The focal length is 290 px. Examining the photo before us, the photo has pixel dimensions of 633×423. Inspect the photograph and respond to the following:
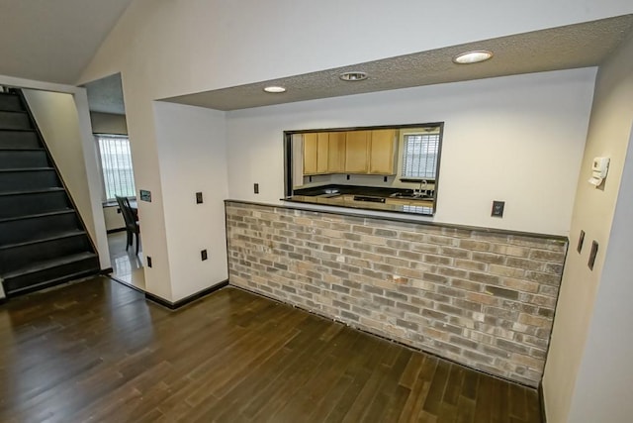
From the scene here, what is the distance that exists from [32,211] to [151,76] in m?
2.88

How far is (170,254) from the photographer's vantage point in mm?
2984

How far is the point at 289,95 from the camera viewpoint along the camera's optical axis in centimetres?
244

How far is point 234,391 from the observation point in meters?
2.02

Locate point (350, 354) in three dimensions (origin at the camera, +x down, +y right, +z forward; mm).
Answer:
(1184, 284, 2416)

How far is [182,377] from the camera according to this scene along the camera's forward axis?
2139 mm

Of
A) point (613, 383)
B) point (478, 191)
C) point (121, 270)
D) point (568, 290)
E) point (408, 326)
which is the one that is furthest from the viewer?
point (121, 270)

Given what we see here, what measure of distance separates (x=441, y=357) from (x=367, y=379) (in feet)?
2.19

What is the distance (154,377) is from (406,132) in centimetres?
456

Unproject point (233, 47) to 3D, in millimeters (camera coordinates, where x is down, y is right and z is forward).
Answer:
(-1139, -573, 2016)

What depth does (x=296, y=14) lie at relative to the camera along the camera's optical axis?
1725 mm

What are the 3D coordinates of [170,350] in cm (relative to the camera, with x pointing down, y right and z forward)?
(116, -123, 244)

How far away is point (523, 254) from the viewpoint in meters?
1.92

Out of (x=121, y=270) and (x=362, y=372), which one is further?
(x=121, y=270)

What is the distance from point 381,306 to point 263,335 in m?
1.10

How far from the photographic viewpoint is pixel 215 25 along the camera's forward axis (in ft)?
6.82

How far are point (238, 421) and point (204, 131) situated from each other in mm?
2625

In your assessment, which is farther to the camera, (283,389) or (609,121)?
(283,389)

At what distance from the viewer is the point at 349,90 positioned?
7.44ft

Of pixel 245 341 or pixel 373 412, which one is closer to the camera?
pixel 373 412

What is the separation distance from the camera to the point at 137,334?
2639 millimetres

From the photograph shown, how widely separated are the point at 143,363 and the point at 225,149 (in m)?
2.20

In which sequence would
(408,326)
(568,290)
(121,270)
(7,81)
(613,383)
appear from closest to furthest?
(613,383)
(568,290)
(408,326)
(7,81)
(121,270)
